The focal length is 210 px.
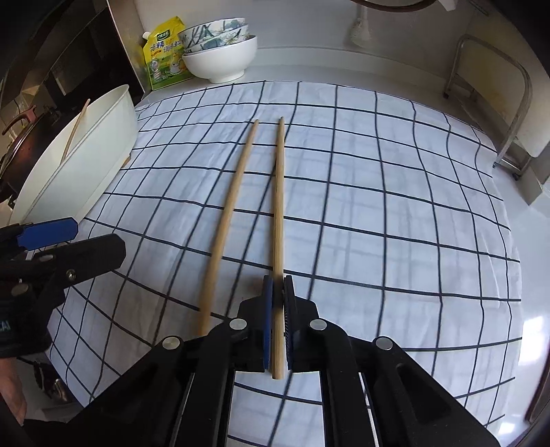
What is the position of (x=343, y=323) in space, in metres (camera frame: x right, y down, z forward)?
(0.040, 0.053, 0.114)

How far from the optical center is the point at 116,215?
173 mm

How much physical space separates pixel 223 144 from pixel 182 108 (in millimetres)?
138

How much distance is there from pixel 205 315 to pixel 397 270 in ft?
0.426

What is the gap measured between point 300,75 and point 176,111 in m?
0.215

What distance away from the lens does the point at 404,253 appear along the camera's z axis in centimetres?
12.9

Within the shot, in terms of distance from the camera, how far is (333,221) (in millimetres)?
147

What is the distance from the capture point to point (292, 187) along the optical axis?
16.4 centimetres

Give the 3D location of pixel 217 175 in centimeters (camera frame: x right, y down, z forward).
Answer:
(-5.3, -5.2, 17.8)

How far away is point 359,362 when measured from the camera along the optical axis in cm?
6.3

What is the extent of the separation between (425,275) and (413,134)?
0.539ft

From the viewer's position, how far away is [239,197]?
6.46 inches

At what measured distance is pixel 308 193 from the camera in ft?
0.525

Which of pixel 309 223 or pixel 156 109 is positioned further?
pixel 156 109

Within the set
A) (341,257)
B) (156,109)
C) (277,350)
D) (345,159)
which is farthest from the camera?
(156,109)

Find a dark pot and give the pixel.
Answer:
(21, 138)

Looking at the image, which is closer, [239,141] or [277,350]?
[277,350]

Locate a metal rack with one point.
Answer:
[495,113]

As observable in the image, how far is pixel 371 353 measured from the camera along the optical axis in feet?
0.209
